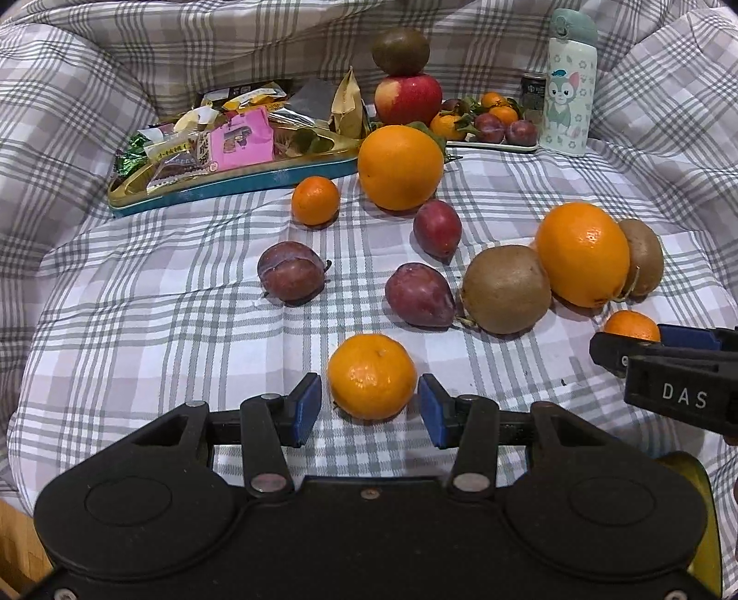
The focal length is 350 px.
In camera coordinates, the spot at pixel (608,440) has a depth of 2.5in.
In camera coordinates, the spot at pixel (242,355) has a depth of 7.9in.
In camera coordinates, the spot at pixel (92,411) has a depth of 6.8in.
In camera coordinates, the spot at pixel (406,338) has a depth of 8.1in.
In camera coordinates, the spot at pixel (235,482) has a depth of 5.8in.
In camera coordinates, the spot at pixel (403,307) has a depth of 7.7in.
